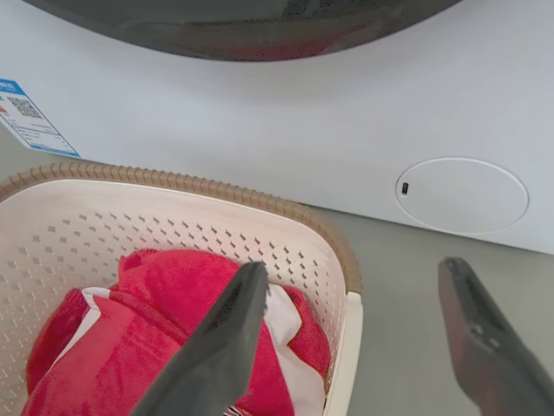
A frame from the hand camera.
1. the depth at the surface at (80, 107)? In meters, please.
About 0.417 m
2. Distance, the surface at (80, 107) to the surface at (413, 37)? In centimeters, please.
About 31.7 cm
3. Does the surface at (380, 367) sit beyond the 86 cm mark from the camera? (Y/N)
N
